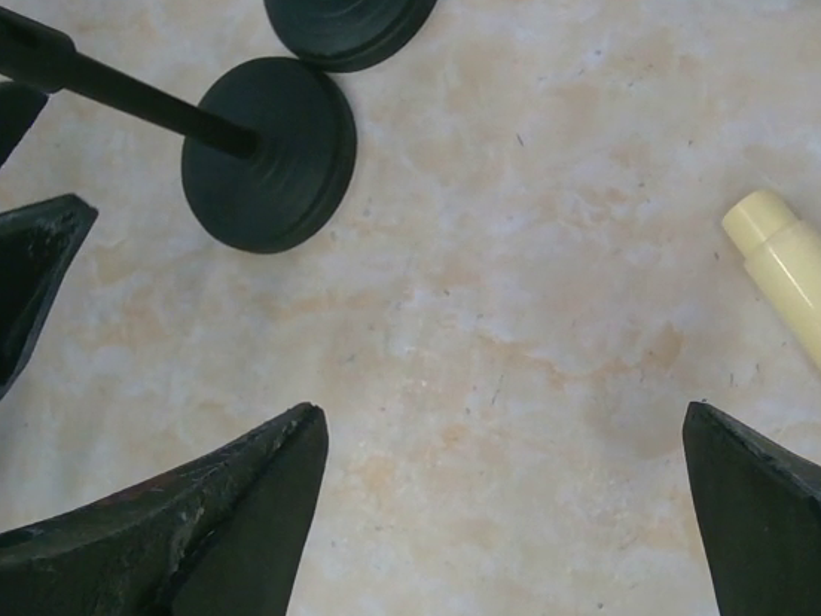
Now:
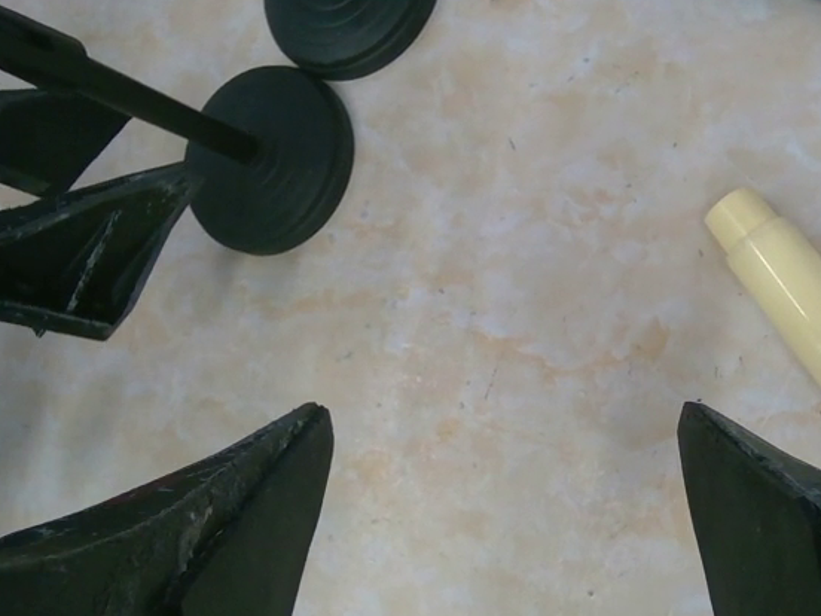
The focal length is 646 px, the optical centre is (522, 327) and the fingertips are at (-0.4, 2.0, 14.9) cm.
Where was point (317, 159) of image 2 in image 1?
[318, 155]
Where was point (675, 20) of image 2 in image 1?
[692, 10]
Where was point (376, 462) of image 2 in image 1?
[380, 468]
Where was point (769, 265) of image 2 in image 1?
[789, 271]
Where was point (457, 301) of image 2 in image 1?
[463, 303]
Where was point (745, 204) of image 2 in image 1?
[766, 207]
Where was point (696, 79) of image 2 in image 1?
[713, 73]
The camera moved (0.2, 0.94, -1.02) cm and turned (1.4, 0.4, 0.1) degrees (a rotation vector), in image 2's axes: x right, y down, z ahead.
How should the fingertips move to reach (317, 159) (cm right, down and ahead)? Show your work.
In image 1: (318, 155)
Lens distortion: small
Corrected for the turn = (318, 155) rotated by (-1.4, -0.4, -0.1) degrees = (314, 172)
Parallax in y = 172 − 159 = 13 px
Pixels from centre = 172 − 327 = -155 px
Depth = (focal length × move down − pixels from centre × move ahead) ÷ parallax = (646 × 0.94 − (-155) × (-1.02)) ÷ 13 = (607.24 − 158.1) ÷ 13 = 449.14 ÷ 13 = 34.5 cm
Right of the camera = (x − centre x) × depth ÷ focal length = (317 − 522) × 34.5 ÷ 646 = -10.9 cm
Down from the camera = (y − centre y) × depth ÷ focal length = (159 − 327) × 34.5 ÷ 646 = -9.0 cm
Offset = (right, down, depth) − fingertips = (-10.9, -9.0, 34.5) − (-0.4, 2.0, 14.9) = (-10.5, -11.0, 19.6) cm
Between the fingers? no
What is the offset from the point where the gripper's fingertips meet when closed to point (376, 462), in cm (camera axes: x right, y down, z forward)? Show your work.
In image 1: (380, 468)
Lens distortion: small
Corrected for the turn = (380, 468) rotated by (-1.4, -0.4, -0.1) degrees = (375, 485)
Parallax in y = 485 − 462 = 23 px
Pixels from centre = 485 − 327 = 158 px
Depth = (focal length × move down − pixels from centre × move ahead) ÷ parallax = (646 × 0.94 − 158 × (-1.02)) ÷ 23 = (607.24 − (-161.16)) ÷ 23 = 768.4 ÷ 23 = 33.4 cm
Right of the camera = (x − centre x) × depth ÷ focal length = (376 − 522) × 33.4 ÷ 646 = -7.5 cm
Down from the camera = (y − centre y) × depth ÷ focal length = (462 − 327) × 33.4 ÷ 646 = 7.0 cm
Offset = (right, down, depth) − fingertips = (-7.5, 7.0, 33.4) − (-0.4, 2.0, 14.9) = (-7.1, 5.0, 18.5) cm
Between the fingers? no
